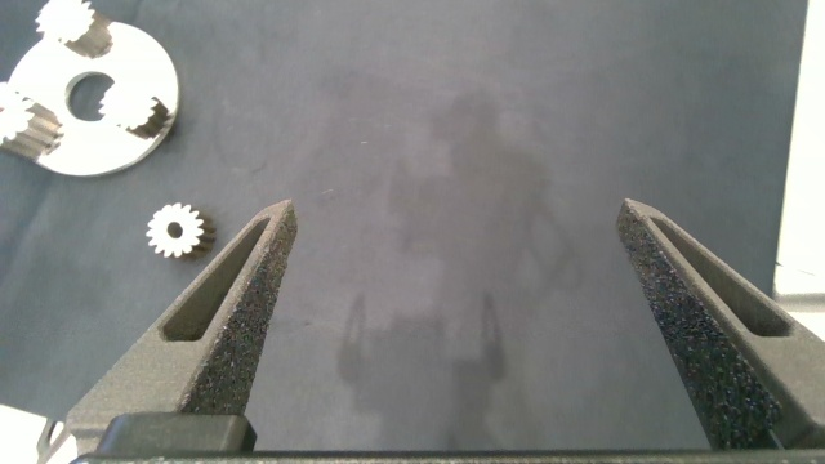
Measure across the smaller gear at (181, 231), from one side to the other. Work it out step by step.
True size ≈ 4.1 cm
Edges: (181, 204), (181, 257)
Apparent size = 257 - 204 = 53 px
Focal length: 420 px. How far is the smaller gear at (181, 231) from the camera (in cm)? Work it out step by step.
Distance from the camera = focal length * true size / apparent size = 420 * 4.1 / 53 = 32.5 cm
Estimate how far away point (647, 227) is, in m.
0.107
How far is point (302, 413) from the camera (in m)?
0.328
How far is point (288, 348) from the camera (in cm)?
33.6
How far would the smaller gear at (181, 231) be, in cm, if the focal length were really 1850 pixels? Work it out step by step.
Distance from the camera = focal length * true size / apparent size = 1850 * 4.1 / 53 = 143.1 cm
